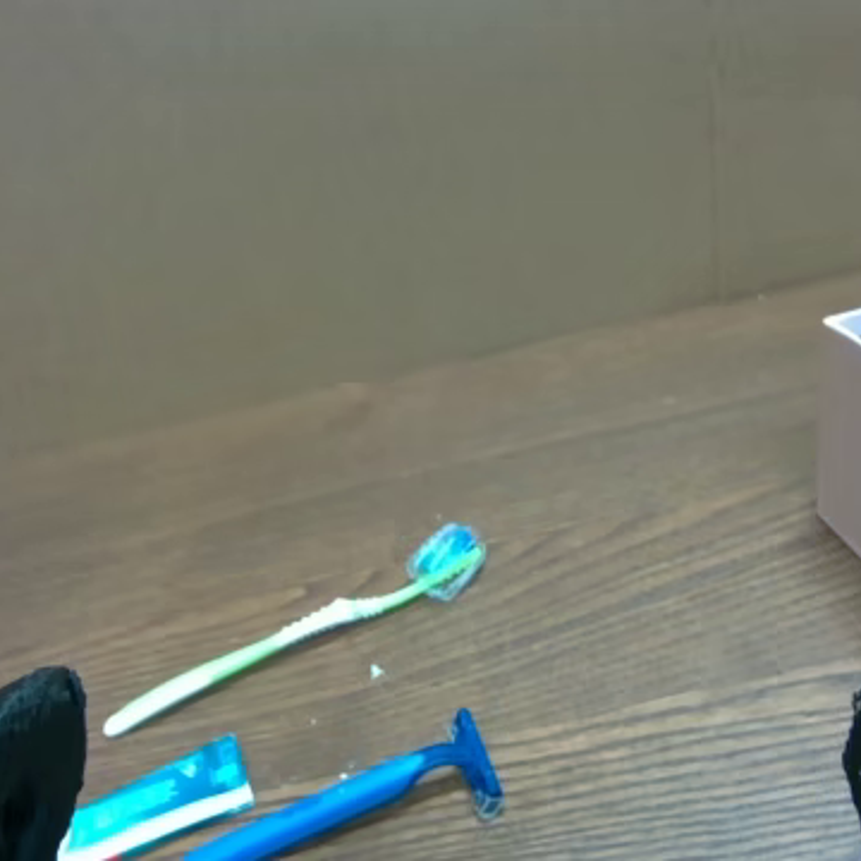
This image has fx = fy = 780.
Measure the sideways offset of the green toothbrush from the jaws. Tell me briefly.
0.5 in to the left.
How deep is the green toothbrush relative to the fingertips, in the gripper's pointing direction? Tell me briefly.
Something like 9.7 in.
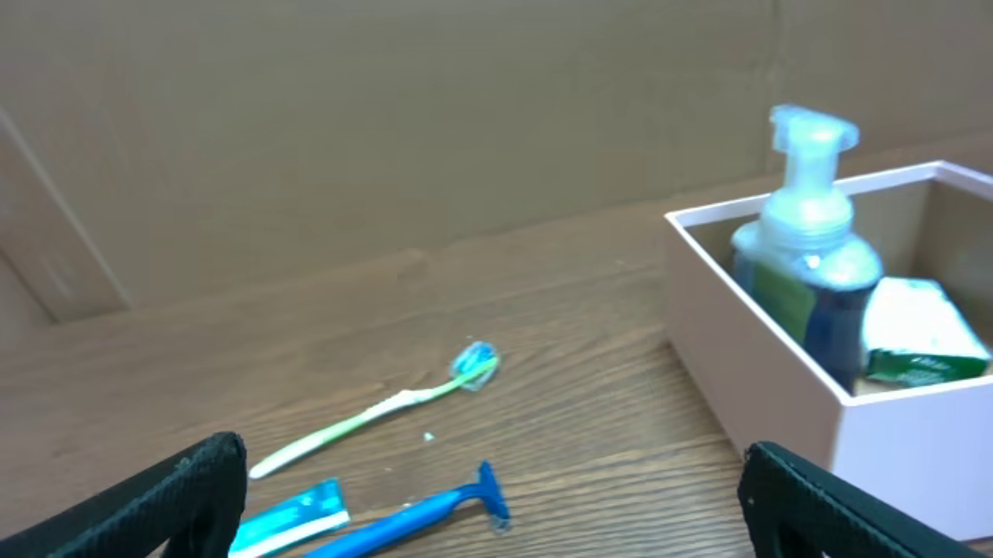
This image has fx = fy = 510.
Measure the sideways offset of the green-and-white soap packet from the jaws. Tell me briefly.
9.5 in to the right.
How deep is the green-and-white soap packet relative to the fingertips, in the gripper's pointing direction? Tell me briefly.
Something like 6.5 in.
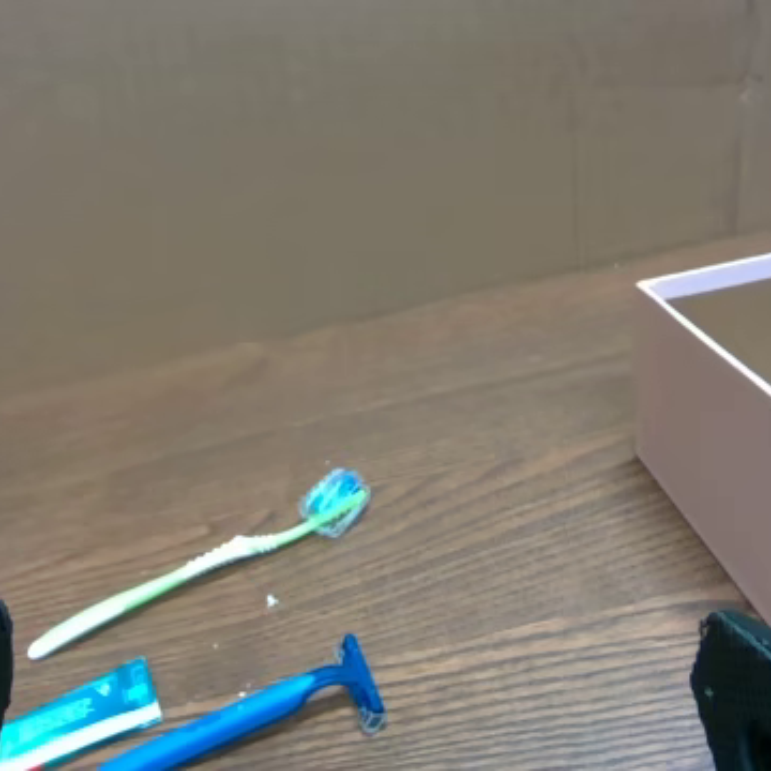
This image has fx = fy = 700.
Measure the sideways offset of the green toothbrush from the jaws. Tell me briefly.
0.5 in to the left.
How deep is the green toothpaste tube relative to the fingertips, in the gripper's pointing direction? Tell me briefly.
Something like 5.3 in.
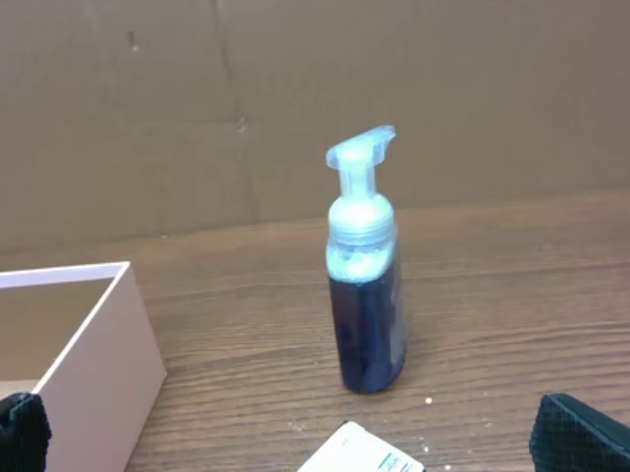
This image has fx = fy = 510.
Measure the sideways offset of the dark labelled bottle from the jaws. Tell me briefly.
1.8 in to the right.
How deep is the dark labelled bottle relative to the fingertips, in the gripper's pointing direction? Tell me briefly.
Something like 8.1 in.
